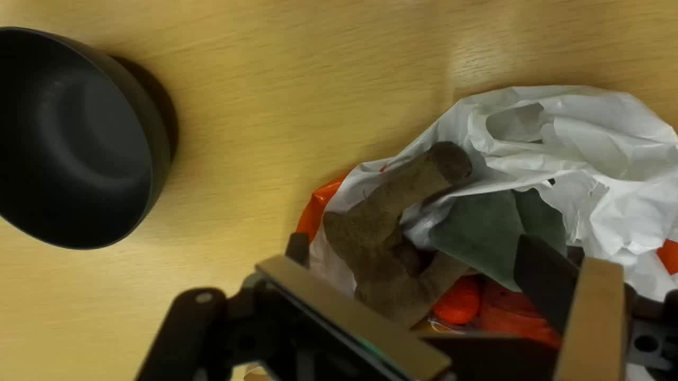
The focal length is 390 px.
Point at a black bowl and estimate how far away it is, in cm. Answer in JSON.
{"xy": [86, 143], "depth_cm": 35.7}
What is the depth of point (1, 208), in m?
0.323
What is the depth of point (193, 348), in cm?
8.5
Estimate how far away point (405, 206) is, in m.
0.274
